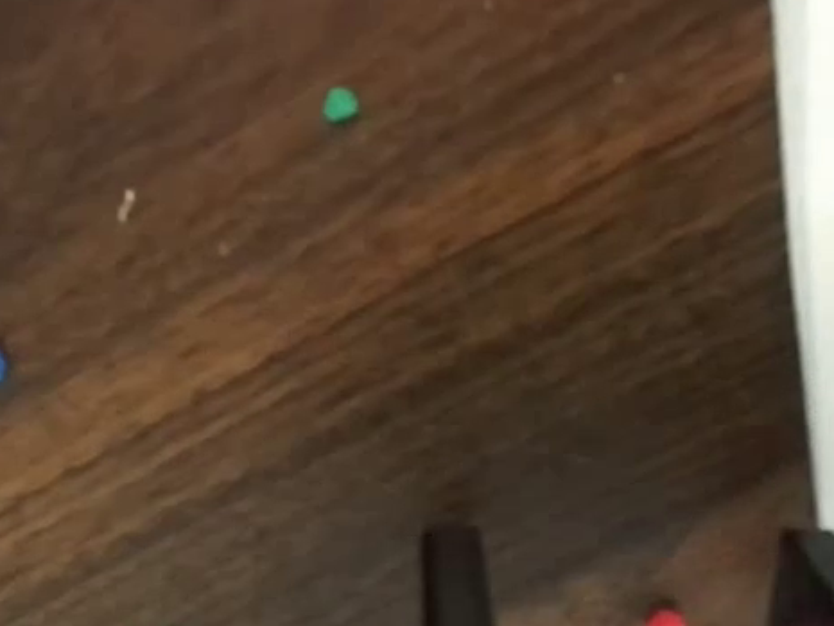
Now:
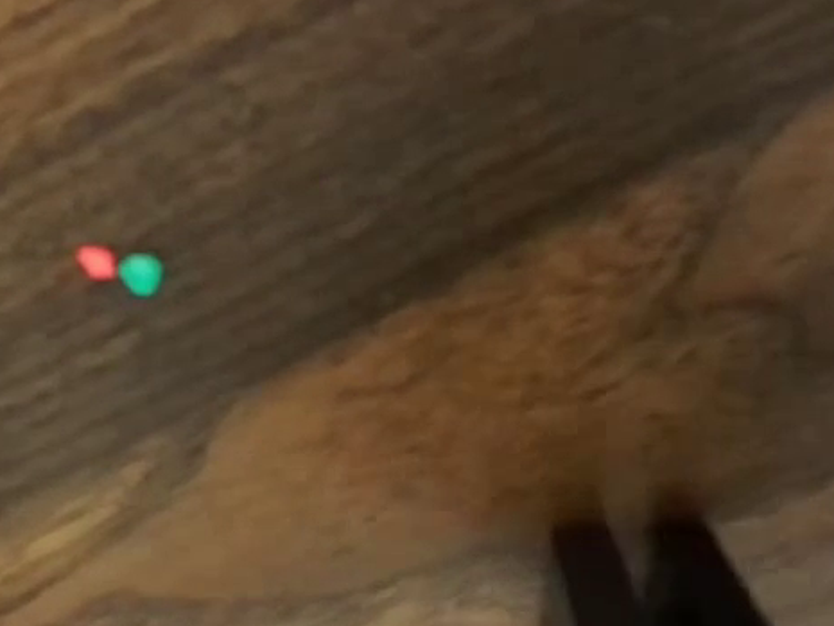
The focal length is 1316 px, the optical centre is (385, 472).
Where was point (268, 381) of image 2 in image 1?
out of view
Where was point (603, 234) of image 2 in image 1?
[547, 615]
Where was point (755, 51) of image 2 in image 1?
[659, 477]
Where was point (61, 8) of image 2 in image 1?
[101, 462]
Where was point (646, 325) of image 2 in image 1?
out of view
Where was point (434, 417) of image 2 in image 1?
out of view
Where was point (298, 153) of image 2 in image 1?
[294, 561]
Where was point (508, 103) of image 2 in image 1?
[461, 520]
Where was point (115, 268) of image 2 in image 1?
out of view
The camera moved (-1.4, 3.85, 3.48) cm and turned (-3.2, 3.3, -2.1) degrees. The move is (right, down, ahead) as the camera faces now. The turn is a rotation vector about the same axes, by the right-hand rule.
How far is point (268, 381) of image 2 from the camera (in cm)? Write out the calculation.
In image 1: out of view, so can't triangulate
Depth ≈ 16.4 cm
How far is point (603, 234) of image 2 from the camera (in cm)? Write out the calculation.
In image 1: (547, 615)
Lens distortion: small
Without the rotation = (547, 615) rotated by (3.2, -3.3, 2.1) degrees = (466, 545)
Parallax in y = 545 - 234 = 311 px
Pixels from centre = 545 - 472 = 73 px
Depth = (focal length · move down - pixels from centre · move ahead) / parallax = (1316 · 3.85 - 73 · 3.48) / 311 = (5066.6 - 254.04) / 311 = 4812.56 / 311 = 15.5 cm
